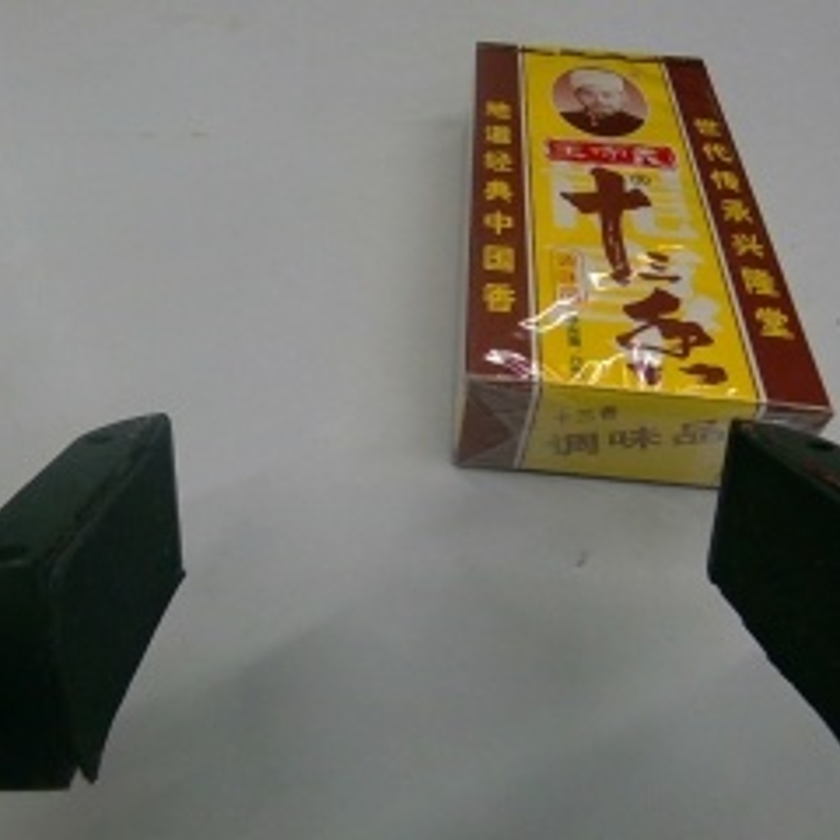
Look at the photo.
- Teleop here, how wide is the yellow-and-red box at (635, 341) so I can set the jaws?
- roughly 5.7 centimetres
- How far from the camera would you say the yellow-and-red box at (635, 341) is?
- Roughly 12.8 centimetres from the viewpoint.
